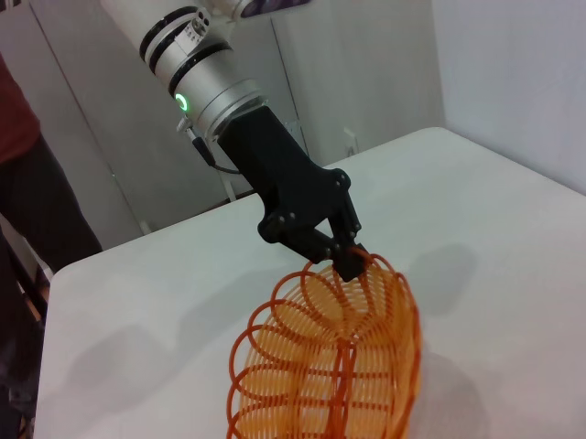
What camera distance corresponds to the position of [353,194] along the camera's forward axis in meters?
0.754

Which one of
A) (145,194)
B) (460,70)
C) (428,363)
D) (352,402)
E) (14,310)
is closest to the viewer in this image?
(352,402)

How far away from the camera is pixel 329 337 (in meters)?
0.450

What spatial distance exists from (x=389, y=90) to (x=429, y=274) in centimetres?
88.1

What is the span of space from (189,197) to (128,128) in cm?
35.0

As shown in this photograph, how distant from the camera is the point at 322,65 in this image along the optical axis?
1.713 metres

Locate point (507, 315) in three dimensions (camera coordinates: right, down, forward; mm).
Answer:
(187, 84, 501)

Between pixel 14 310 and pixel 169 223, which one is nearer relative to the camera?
pixel 14 310

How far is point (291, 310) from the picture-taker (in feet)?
1.492

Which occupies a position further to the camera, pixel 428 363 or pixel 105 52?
pixel 105 52

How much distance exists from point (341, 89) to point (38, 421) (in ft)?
4.326

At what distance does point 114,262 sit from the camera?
2.421ft

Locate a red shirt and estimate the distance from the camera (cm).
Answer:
[14, 121], 112.5 cm

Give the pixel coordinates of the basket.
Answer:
[330, 365]

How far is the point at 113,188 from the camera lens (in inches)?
79.63

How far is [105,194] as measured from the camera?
2.025 metres

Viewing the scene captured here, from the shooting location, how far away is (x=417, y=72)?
47.69 inches

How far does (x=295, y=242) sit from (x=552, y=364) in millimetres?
232

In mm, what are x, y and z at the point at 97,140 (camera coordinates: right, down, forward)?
(-693, -278, 1919)
